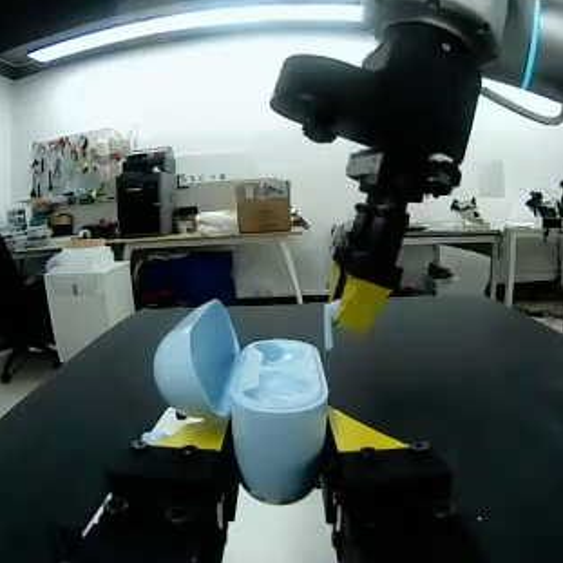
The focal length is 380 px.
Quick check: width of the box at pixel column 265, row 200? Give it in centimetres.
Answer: 34.4 cm
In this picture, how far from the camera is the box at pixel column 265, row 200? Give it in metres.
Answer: 2.470 m
